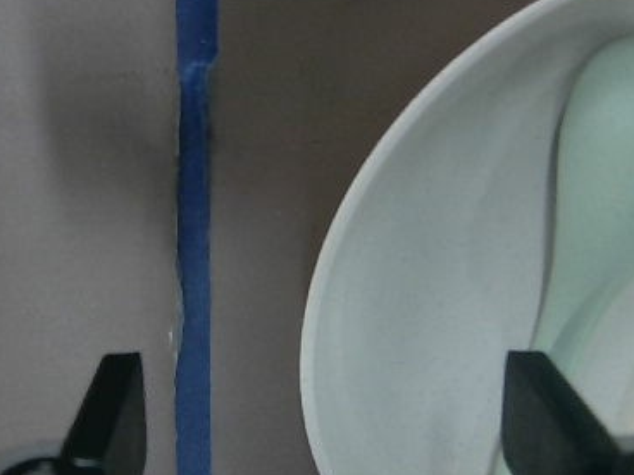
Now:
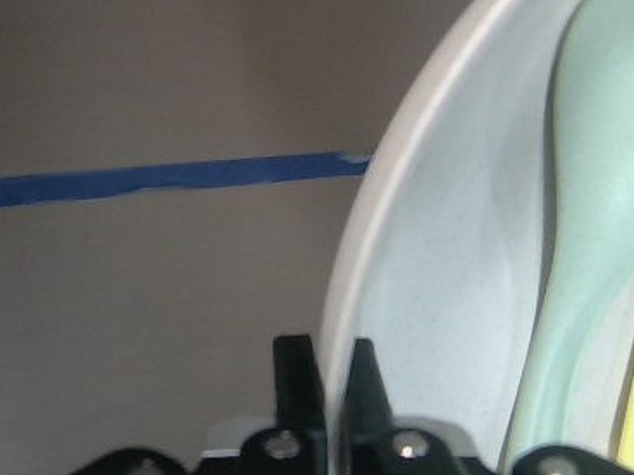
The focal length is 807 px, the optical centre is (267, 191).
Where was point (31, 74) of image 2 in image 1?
out of view
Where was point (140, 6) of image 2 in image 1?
out of view
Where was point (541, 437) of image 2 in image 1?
out of view
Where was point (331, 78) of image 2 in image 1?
out of view
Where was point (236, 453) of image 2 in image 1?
on the gripper
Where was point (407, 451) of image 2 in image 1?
on the gripper
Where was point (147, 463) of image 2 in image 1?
on the gripper
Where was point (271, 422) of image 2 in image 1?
on the gripper
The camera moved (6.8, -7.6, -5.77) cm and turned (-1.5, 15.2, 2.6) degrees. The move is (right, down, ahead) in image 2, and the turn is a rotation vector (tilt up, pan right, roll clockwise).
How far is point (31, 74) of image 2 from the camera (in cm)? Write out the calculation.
Match in image 1: out of view, so can't triangulate
Estimated depth ≈ 24.6 cm
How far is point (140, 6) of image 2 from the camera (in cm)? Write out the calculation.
Match in image 1: out of view, so can't triangulate
Estimated depth ≈ 25.1 cm
